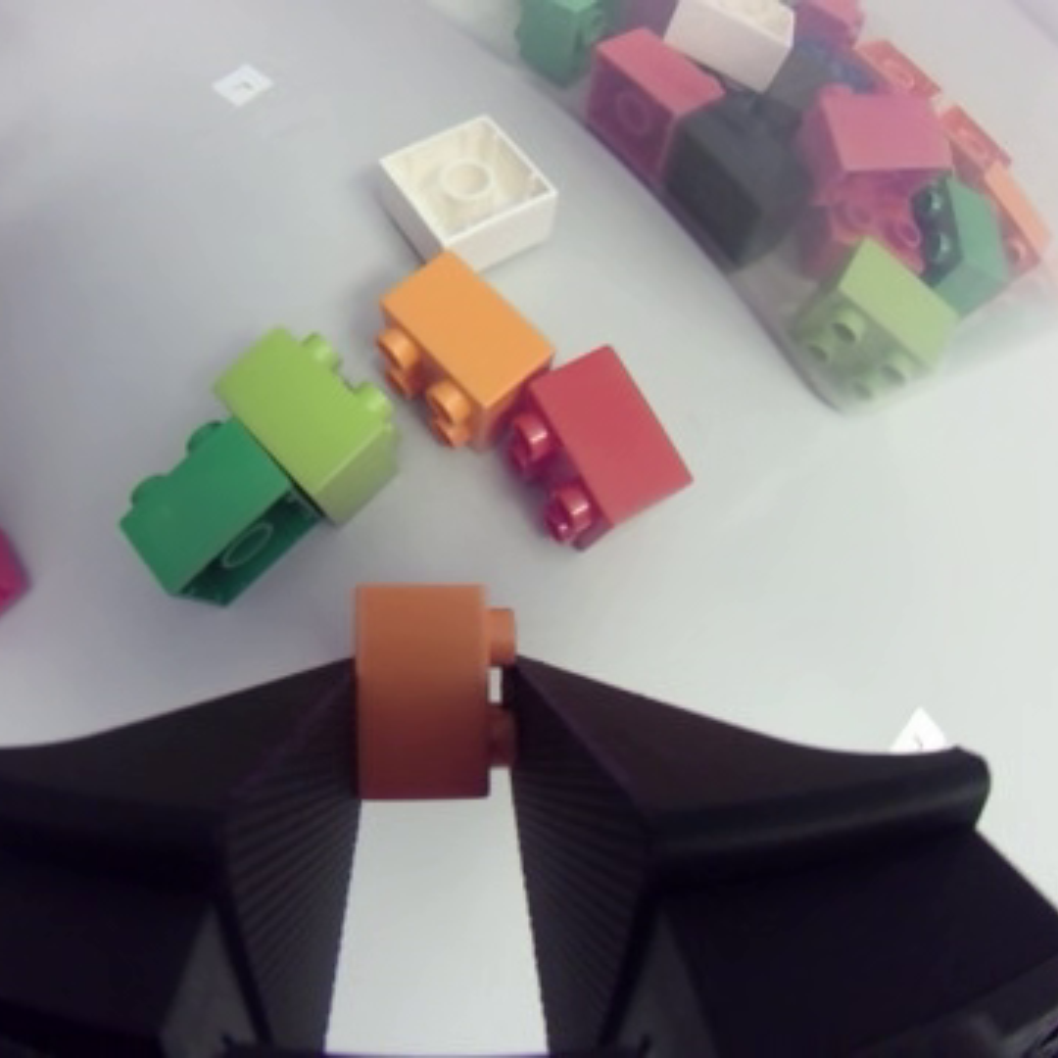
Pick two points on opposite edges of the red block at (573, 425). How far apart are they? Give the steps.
Actual size ~ 3.1 cm
Edge pixels: (543, 374), (628, 519)
Apparent size = sqrt((628 - 543)**2 + (519 - 374)**2) = 168 px
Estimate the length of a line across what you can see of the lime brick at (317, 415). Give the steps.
Actual size ~ 2.0 cm
Edge pixels: (275, 457), (350, 383)
Apparent size = sqrt((350 - 275)**2 + (457 - 383)**2) = 105 px
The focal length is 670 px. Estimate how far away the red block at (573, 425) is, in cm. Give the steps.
Distance from the camera = focal length * actual size / apparent size = 670 * 3.1 / 168 = 12.4 cm
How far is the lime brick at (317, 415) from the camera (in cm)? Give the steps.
Distance from the camera = focal length * actual size / apparent size = 670 * 2.0 / 105 = 12.8 cm
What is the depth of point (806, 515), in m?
0.148
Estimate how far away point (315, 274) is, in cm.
16.6
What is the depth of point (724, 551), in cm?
14.7
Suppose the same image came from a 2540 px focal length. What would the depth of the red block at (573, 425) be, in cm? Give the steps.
Distance from the camera = focal length * actual size / apparent size = 2540 * 3.1 / 168 = 46.9 cm
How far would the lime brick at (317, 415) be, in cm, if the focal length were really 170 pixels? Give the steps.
Distance from the camera = focal length * actual size / apparent size = 170 * 2.0 / 105 = 3.2 cm
